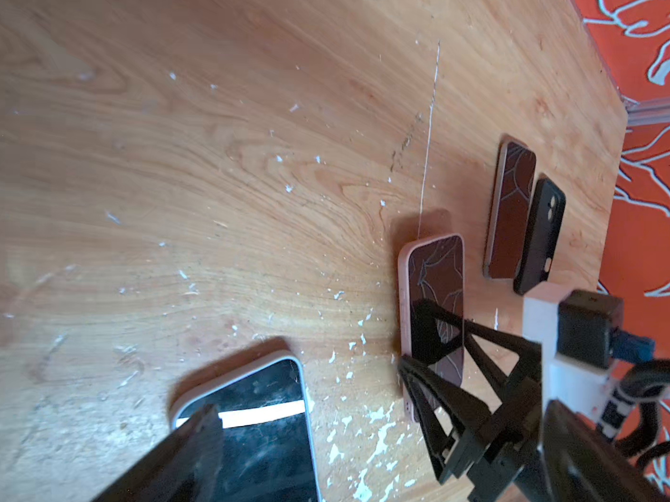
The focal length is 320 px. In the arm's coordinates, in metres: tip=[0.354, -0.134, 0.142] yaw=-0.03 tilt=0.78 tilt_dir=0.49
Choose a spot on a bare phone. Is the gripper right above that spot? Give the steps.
Bare phone: pixel (431, 258)
Going straight down, the gripper lands at: (234, 309)
Error right in the picture ≈ 0.152 m
Error up in the picture ≈ 0.016 m
Picture right, in the arm's axes = (cos(yaw), sin(yaw)) = (cos(-0.03), sin(-0.03)) = (1.000, -0.030)
Picture up, in the arm's axes = (-sin(yaw), cos(yaw)) = (0.030, 1.000)
Move = error right × picture right + error up × picture up = 0.152 × (1.000, -0.030) + 0.016 × (0.030, 1.000) = (0.152, 0.011) m
Target = tip + move = (0.354, -0.134) + (0.152, 0.011) = (0.506, -0.123) m
Distance to move = √(0.152² + 0.011²) = 0.152 m
Lined up (within 0.02 m)? 0.152 ≥ 0.02, so no
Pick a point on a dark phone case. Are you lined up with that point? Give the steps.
Dark phone case: pixel (542, 232)
Going straight down, the gripper lands at: (234, 309)
Error right in the picture ≈ 0.403 m
Error up in the picture ≈ 0.018 m
Picture right, in the arm's axes = (cos(yaw), sin(yaw)) = (cos(-0.03), sin(-0.03)) = (1.000, -0.030)
Picture up, in the arm's axes = (-sin(yaw), cos(yaw)) = (0.030, 1.000)
Move = error right × picture right + error up × picture up = 0.403 × (1.000, -0.030) + 0.018 × (0.030, 1.000) = (0.404, 0.006) m
Target = tip + move = (0.354, -0.134) + (0.404, 0.006) = (0.758, -0.128) m
Distance to move = √(0.404² + 0.006²) = 0.404 m
Lined up (within 0.02 m)? 0.404 ≥ 0.02, so no
